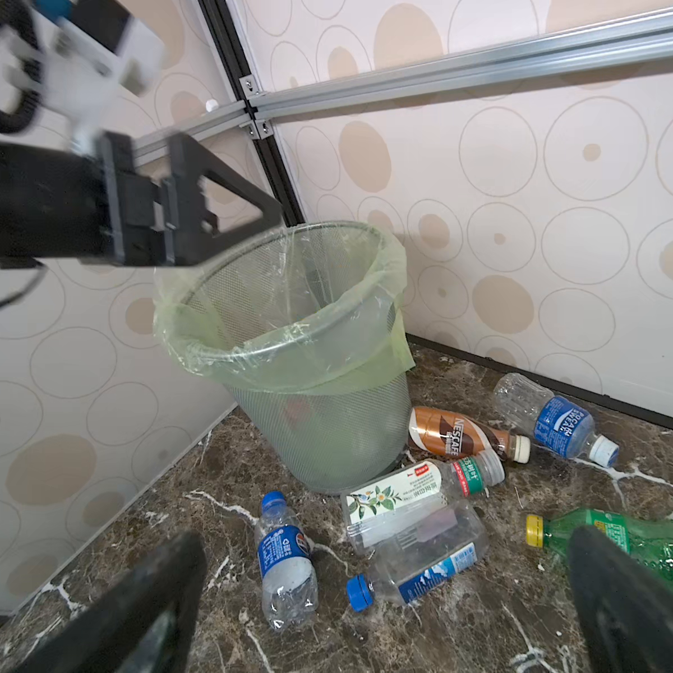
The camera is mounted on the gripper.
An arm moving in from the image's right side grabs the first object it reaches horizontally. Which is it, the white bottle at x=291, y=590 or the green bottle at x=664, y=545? The green bottle.
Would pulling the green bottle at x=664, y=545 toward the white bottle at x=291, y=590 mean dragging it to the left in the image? Yes.
